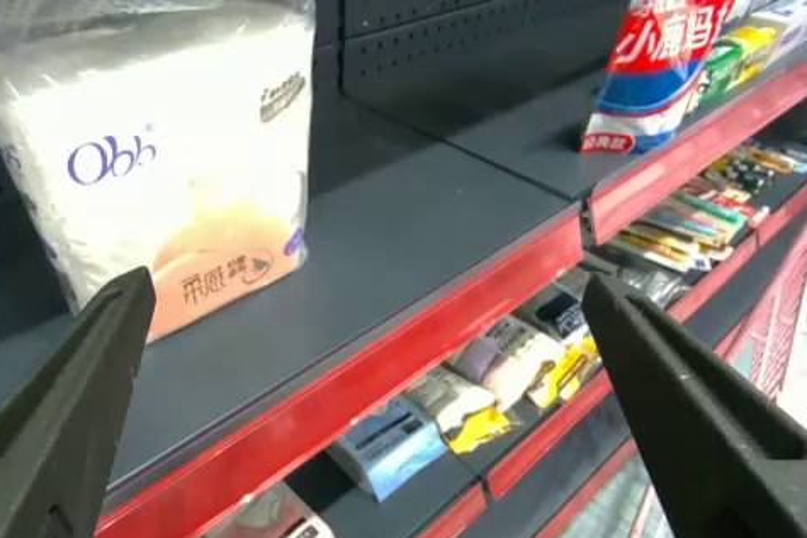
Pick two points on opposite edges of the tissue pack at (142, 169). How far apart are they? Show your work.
Real span ≈ 16.0 cm
Endpoints: (7, 169), (308, 169)
Span in pixels = 308 − 7 = 301 px
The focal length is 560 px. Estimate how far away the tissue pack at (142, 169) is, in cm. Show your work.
Distance = focal length × real span ÷ span in pixels = 560 × 16.0 ÷ 301 = 29.8 cm
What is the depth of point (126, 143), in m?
0.259
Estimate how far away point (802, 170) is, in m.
1.303
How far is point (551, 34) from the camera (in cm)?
78.3
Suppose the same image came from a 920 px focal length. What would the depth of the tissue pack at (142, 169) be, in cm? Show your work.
Distance = focal length × real span ÷ span in pixels = 920 × 16.0 ÷ 301 = 48.9 cm
